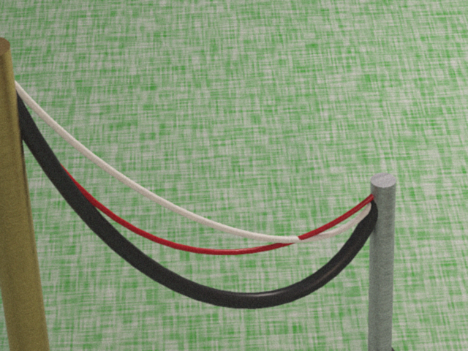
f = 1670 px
Input: From the camera, how far is the surface at (389, 315) in meters?
Output: 1.31
Input: Of the surface at (441, 248) and the surface at (77, 206), which is a longer way from the camera?
Output: surface at (441, 248)
Input: Based on this photo, what's the distance between the surface at (306, 279) and the surface at (16, 286) in meters?
Output: 0.24
Input: Identify the one closer to the camera: the surface at (230, 297) or the surface at (297, 274).
Output: surface at (230, 297)
Input: distance the surface at (77, 206) and the surface at (230, 297)
Measure in meters.
Output: 0.17
Input: What's the z-distance of the surface at (306, 279) from the camera in meters?
Output: 1.27
Input: So how far is the surface at (441, 248) from the surface at (297, 274) in meters?
Output: 0.14
Input: The surface at (16, 286) is how far from the camera in meters?
Output: 1.13
